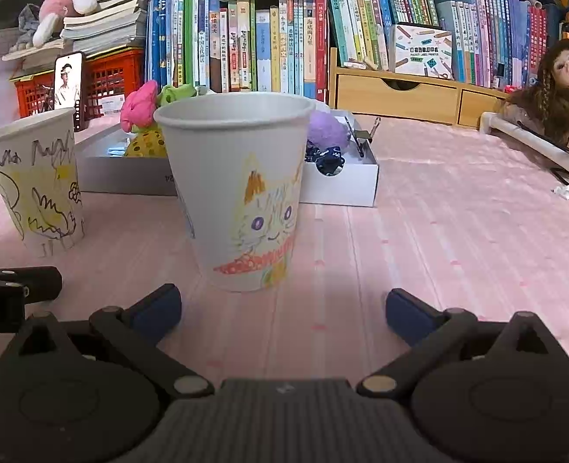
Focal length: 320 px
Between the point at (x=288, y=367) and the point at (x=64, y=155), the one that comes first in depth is the point at (x=288, y=367).
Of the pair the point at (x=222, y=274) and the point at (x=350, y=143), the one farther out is the point at (x=350, y=143).
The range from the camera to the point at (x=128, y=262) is 18 cm.
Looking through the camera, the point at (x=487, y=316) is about 14 cm away.
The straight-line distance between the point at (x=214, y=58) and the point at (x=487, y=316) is 61 cm.
